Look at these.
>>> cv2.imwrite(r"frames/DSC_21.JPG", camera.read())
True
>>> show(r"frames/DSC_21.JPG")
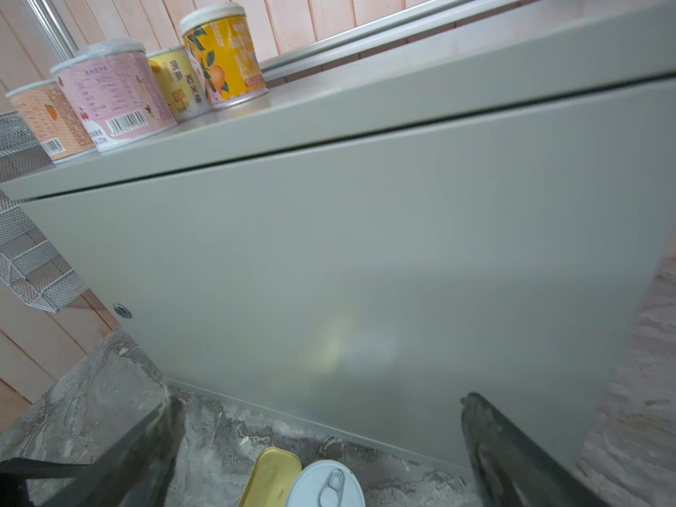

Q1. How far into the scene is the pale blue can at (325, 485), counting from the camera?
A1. 265 millimeters

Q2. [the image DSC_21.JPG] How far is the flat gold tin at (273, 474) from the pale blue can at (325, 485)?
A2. 63 millimeters

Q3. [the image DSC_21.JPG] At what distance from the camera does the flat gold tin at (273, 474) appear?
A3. 292 millimeters

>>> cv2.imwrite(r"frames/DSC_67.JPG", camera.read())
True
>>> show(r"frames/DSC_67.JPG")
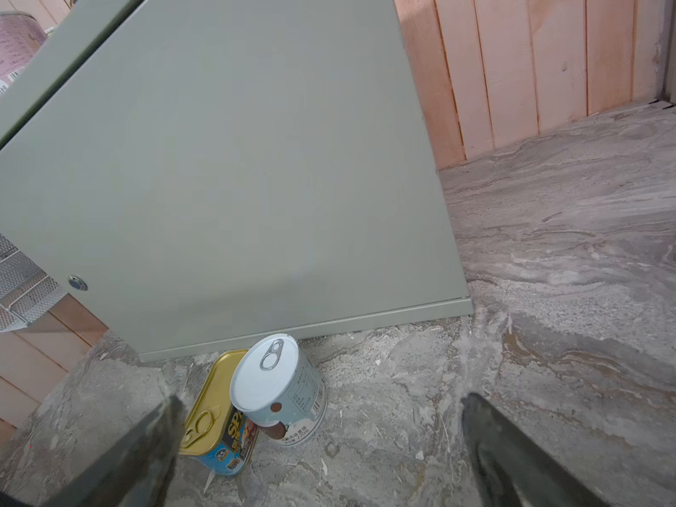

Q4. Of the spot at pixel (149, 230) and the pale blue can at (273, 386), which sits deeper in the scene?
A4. the spot at pixel (149, 230)

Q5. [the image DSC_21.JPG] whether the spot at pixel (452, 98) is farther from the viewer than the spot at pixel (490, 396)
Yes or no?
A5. no

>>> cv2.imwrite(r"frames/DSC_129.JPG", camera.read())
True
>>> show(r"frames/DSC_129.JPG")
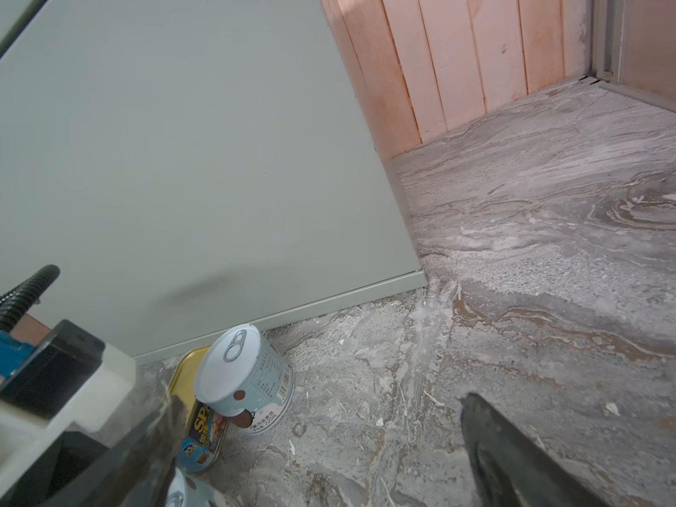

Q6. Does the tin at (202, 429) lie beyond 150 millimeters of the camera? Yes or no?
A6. yes

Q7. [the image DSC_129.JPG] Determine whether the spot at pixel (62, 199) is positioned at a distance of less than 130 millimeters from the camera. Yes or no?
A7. no

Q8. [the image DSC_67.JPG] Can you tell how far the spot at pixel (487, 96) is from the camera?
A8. 510 millimeters

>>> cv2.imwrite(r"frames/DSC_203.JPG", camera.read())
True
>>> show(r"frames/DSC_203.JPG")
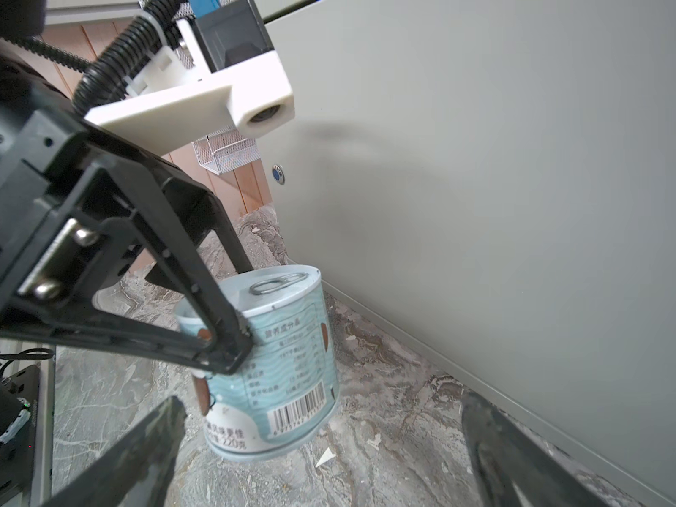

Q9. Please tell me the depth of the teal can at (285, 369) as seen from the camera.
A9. 122 millimeters

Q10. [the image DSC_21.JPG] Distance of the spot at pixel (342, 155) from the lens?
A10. 146 millimeters

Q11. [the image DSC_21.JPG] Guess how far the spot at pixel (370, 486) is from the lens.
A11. 309 millimeters

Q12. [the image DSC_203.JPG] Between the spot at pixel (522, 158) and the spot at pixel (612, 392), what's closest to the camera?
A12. the spot at pixel (522, 158)

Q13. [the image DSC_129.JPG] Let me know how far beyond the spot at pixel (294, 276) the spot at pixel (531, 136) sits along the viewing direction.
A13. 100 millimeters

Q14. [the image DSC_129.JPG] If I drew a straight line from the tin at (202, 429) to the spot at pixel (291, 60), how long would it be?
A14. 300 millimeters

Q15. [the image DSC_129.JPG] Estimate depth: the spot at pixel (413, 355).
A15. 255 millimeters

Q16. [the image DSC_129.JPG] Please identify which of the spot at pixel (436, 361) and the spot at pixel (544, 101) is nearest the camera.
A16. the spot at pixel (436, 361)

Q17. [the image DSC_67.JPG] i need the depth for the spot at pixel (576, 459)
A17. 188 millimeters

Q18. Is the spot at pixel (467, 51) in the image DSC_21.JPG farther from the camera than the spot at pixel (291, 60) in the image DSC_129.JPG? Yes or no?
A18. no

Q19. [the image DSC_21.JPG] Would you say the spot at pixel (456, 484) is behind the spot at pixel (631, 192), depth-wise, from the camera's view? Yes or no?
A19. yes

